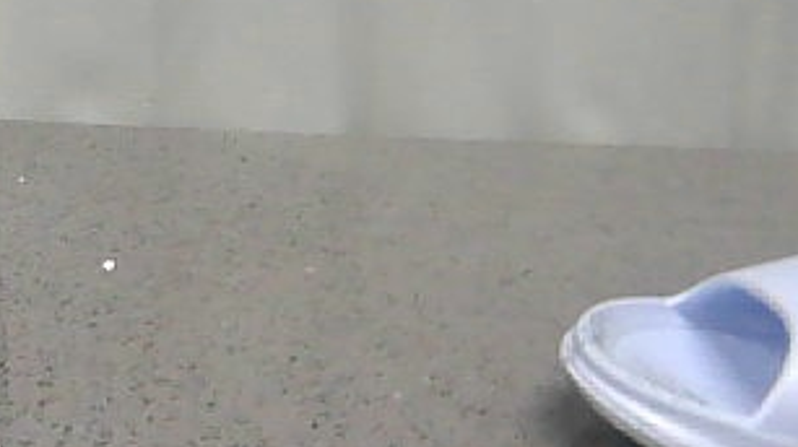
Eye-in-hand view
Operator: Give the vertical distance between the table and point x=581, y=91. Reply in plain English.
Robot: Point x=581, y=91 is 2.5 centimeters above the table.
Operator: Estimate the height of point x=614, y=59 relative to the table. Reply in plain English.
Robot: Point x=614, y=59 is 4.1 centimeters above the table.
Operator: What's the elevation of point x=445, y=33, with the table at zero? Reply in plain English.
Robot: Point x=445, y=33 is 5.1 centimeters above the table.
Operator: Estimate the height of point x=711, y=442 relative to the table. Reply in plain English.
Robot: Measured up from the table, point x=711, y=442 is at 2.2 centimeters.
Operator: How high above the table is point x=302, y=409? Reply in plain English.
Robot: Point x=302, y=409 is 0.0 centimeters above the table.
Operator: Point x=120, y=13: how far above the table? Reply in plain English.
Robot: Measured up from the table, point x=120, y=13 is at 5.7 centimeters.
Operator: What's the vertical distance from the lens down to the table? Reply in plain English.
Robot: The camera is 16.8 centimeters above the table.
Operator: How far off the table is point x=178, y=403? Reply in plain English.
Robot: Point x=178, y=403 is 0.0 centimeters above the table.
